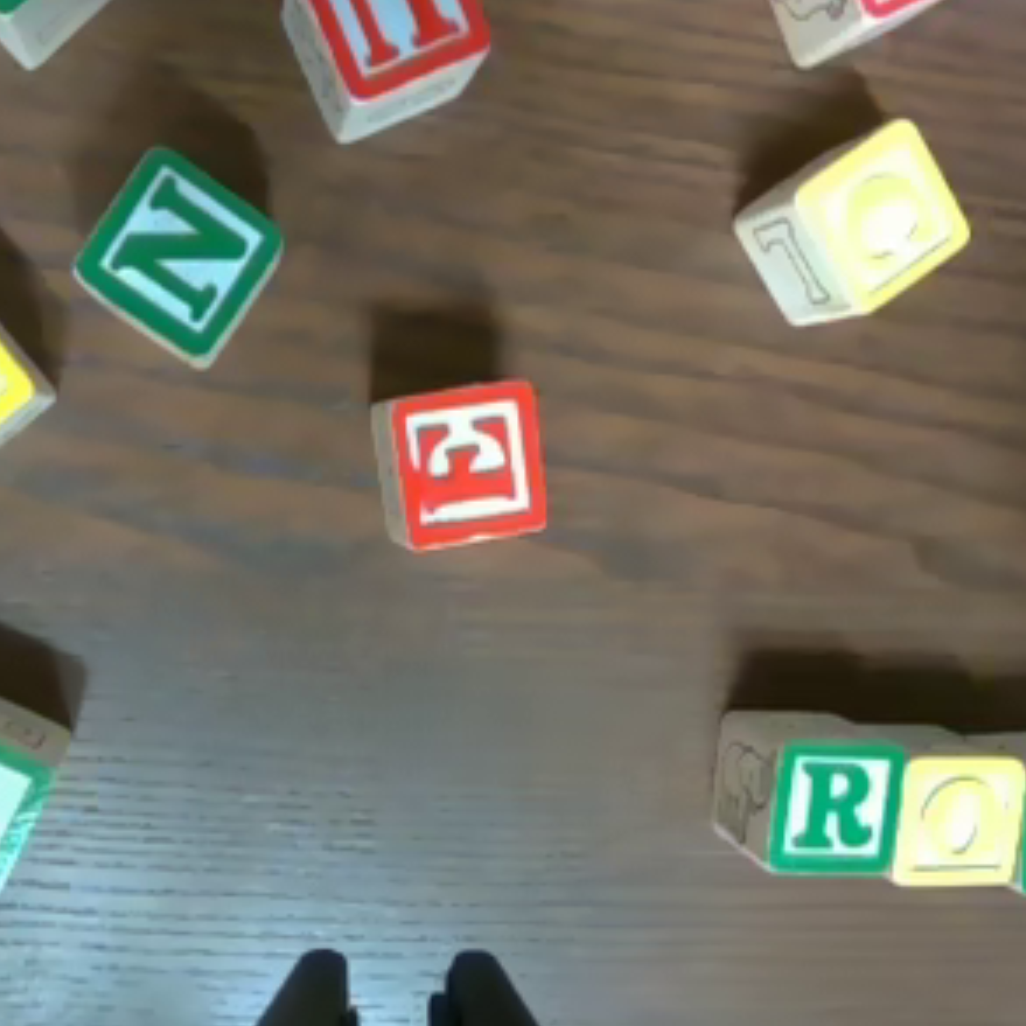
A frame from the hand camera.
The true width of the red cube at x=460, y=463 is 30 mm.
The red cube at x=460, y=463 sits 227 mm from the camera.
